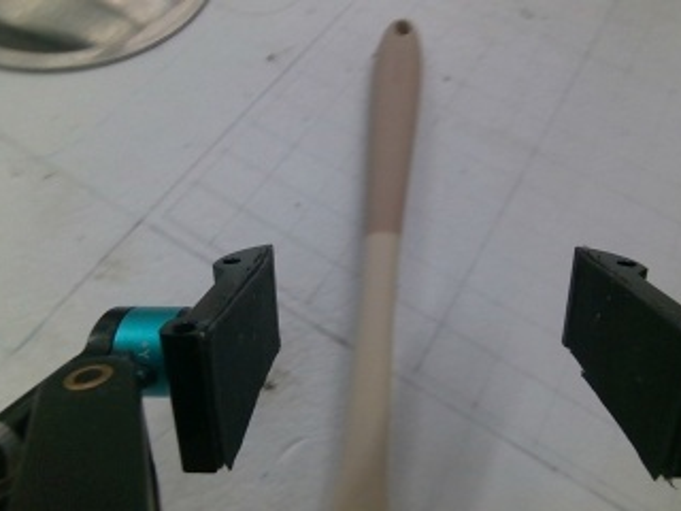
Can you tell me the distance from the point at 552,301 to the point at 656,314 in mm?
111

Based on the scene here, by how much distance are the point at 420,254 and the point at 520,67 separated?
0.126m

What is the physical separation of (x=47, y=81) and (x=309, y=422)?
199 millimetres

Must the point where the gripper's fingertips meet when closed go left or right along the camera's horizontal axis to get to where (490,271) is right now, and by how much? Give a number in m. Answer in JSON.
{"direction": "right", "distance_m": 0.041}

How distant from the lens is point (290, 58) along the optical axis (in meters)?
0.233

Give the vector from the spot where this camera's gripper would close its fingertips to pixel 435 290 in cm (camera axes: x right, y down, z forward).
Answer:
(1.8, 0.7, 6.5)

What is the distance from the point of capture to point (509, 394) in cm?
15.8

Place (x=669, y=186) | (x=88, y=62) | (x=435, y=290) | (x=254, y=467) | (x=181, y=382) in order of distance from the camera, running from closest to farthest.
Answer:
(x=181, y=382) < (x=254, y=467) < (x=435, y=290) < (x=669, y=186) < (x=88, y=62)

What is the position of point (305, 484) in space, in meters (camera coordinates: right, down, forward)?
(-0.011, 0.072, 0.147)

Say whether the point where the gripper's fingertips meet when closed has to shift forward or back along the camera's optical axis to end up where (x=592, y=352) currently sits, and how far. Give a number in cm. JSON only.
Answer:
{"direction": "back", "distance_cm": 2.6}

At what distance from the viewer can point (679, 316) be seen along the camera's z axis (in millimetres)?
67

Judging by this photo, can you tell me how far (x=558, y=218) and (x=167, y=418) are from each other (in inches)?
6.63

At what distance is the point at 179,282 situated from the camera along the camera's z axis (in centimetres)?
17.9

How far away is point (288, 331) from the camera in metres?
0.170

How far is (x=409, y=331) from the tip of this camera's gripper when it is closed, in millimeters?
62

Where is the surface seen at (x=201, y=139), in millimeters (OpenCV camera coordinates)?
(-62, -52, 210)

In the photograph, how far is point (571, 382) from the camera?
16.0cm

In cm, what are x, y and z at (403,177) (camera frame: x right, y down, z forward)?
(2.7, -3.4, 19.8)

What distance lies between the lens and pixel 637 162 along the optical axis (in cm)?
20.5

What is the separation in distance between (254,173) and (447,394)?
0.394 ft

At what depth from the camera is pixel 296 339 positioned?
168 mm

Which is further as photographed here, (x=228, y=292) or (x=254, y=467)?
(x=254, y=467)

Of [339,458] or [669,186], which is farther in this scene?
[669,186]

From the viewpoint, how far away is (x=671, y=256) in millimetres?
183

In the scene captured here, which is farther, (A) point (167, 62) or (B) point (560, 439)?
(A) point (167, 62)

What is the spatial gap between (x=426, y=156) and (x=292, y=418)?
0.124 m

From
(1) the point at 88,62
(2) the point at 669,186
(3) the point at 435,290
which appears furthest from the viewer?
(1) the point at 88,62
